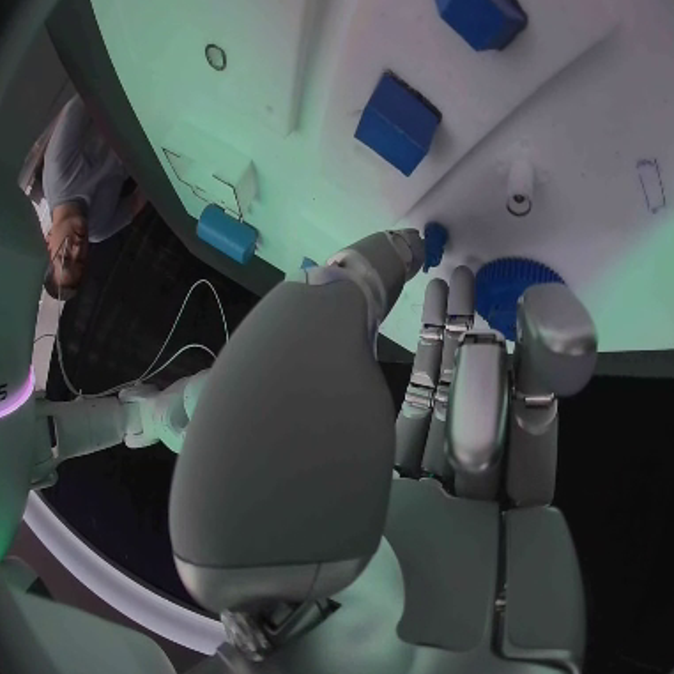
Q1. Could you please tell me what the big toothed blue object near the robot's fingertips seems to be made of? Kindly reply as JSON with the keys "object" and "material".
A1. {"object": "big toothed blue object", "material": "plastic"}

Q2. How far does the camera sit from the surface at x=414, y=213, in millimeters? Reply in plain English.
A2. The depth is 115 millimetres.

Q3. Need depth of the blue gear near x=513, y=289 from the camera. [millimeters] Reply in plain English.
A3. Maybe 98 millimetres.

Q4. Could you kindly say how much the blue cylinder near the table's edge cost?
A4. Sorry, the photo can't tell me that.

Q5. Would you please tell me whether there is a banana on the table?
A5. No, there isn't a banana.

